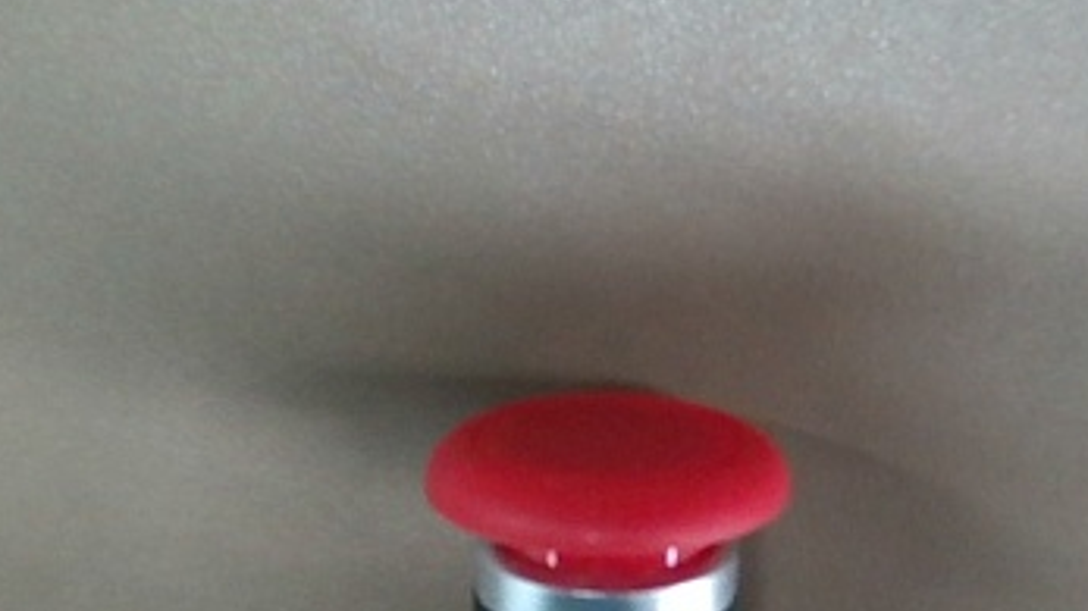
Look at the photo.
The distance from the camera to the red button at column 594, row 487 comes out to 12 cm.
In the real world, the longest dimension of the red button at column 594, row 487 is about 4 cm.
